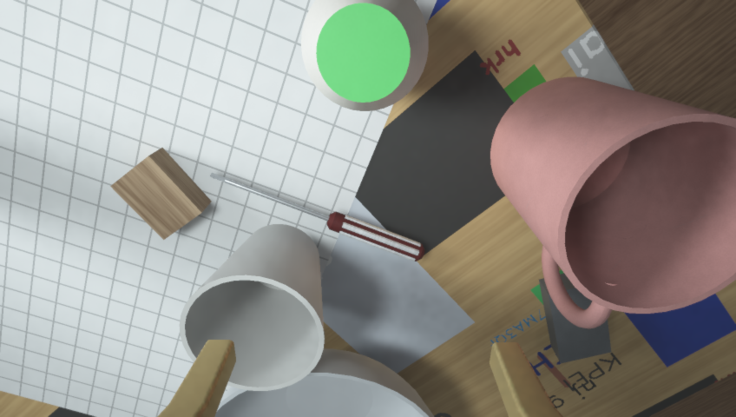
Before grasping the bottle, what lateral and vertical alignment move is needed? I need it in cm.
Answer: 0.1 cm right; 10.0 cm up
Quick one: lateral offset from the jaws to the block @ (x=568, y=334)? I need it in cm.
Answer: 15.1 cm right
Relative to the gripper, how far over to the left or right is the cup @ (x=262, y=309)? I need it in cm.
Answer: 7.2 cm left
